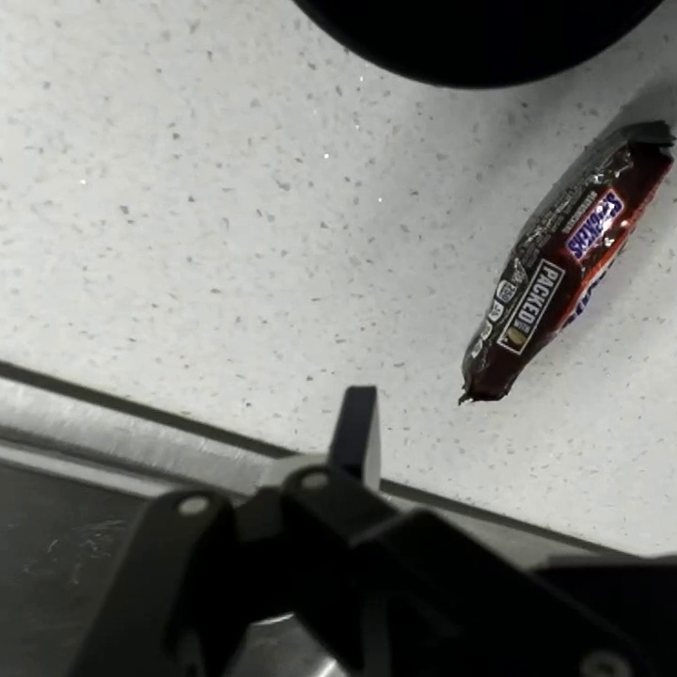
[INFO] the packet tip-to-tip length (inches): 4.6
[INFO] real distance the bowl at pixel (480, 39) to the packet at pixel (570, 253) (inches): 3.7
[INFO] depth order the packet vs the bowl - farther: packet
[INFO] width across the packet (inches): 1.3
